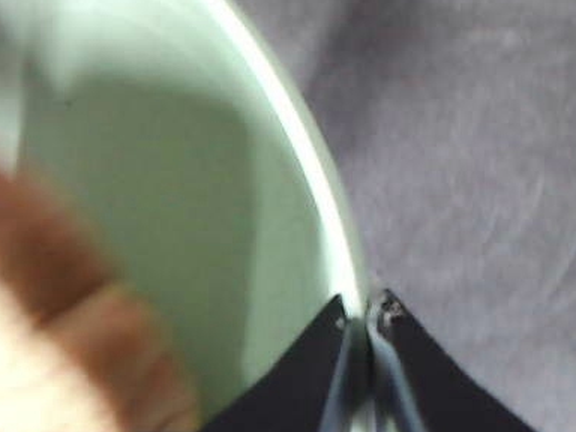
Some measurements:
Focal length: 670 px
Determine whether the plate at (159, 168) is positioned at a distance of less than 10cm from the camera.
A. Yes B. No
B
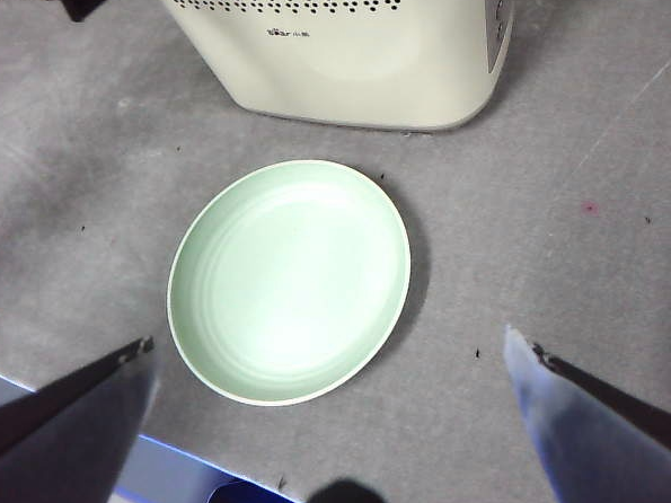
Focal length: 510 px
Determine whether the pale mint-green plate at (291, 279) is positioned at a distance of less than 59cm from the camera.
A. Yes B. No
A
